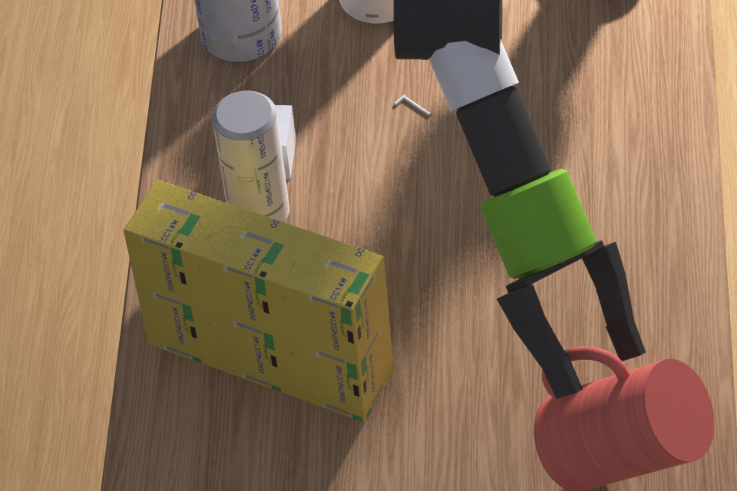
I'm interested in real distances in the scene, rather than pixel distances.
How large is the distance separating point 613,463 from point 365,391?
0.715ft

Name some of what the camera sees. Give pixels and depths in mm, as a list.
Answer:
- mug [623, 423]: 1821 mm
- hex key [412, 103]: 2173 mm

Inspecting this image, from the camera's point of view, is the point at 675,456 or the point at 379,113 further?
the point at 379,113

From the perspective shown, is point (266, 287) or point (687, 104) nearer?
point (266, 287)

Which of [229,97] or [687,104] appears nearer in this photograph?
[229,97]

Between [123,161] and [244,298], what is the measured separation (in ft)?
3.73

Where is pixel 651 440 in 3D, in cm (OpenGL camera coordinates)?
(20.8, -14.4, -181.0)

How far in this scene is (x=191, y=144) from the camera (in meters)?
2.16

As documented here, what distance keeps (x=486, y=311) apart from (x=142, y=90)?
3.764 ft

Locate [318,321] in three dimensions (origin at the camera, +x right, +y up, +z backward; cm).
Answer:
(-3.8, -5.9, -188.5)

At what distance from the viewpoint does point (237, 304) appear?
192.0 cm

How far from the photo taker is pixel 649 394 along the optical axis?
1.81 m

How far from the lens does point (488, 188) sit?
6.108 ft

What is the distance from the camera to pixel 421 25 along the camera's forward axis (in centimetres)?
183.1

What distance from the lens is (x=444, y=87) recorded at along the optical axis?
185.4cm

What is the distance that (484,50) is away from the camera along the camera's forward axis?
1839 mm

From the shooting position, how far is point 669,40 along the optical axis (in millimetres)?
2205

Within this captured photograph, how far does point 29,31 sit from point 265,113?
122.0 cm
